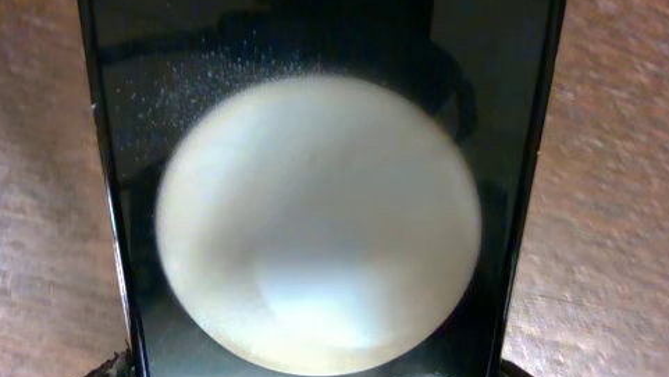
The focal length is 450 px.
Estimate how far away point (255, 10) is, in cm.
6.6
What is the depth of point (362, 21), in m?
0.067
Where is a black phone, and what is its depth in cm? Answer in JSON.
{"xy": [444, 35], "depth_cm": 6.8}
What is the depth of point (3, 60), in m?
0.077
